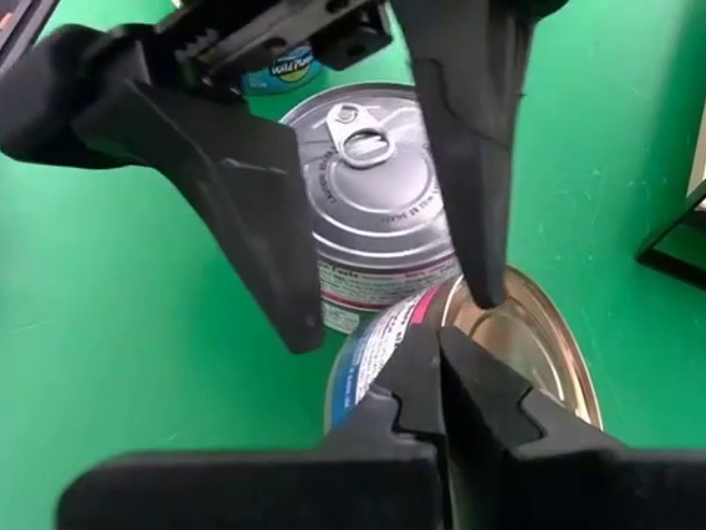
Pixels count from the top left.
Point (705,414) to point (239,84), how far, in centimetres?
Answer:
About 21.6 cm, straight-line.
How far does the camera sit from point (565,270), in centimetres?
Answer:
Approximately 22.0 cm.
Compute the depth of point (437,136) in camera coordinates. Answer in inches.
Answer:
It's roughly 3.7 in from the lens.
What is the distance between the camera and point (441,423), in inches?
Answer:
Maybe 2.5 in.
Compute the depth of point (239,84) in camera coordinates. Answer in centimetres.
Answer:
Around 14.6 cm.
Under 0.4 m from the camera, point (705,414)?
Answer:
Yes.
